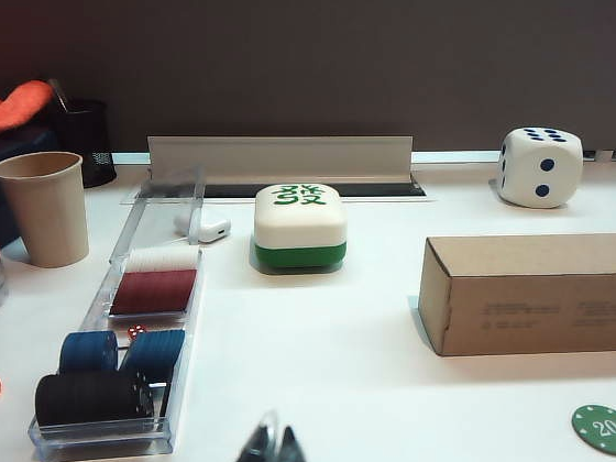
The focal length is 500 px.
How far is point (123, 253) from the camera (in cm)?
48.2
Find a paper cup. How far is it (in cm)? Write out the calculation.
Position in the image: (42, 184)
Edges: (35, 153), (44, 266)
Size in the image = √((44 − 35)² + (266 − 153)²) = 113 px
True size ≈ 10.8 cm
Distance = focal length × true size / size in the image = 500 × 10.8 / 113 = 47.8 cm
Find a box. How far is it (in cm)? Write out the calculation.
Position in the image: (568, 292)
Edges: (540, 236), (543, 351)
Size in the image = √((543 − 540)² + (351 − 236)²) = 115 px
True size ≈ 8.7 cm
Distance = focal length × true size / size in the image = 500 × 8.7 / 115 = 37.8 cm
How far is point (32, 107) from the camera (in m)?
0.609
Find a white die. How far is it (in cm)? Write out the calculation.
Position in the image: (540, 163)
Edges: (536, 206), (544, 128)
Size in the image = √((544 − 536)² + (206 − 128)²) = 78 px
True size ≈ 10.1 cm
Distance = focal length × true size / size in the image = 500 × 10.1 / 78 = 64.7 cm
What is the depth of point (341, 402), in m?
0.325
